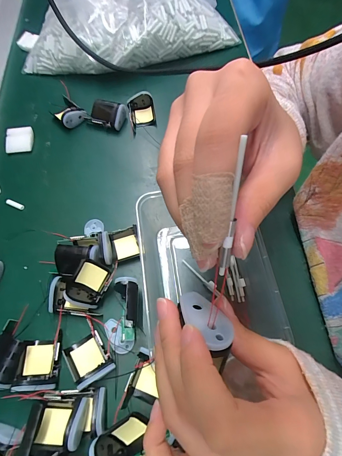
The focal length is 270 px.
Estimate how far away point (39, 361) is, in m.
0.238
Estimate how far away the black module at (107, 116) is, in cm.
37.1
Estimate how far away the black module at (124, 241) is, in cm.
29.7
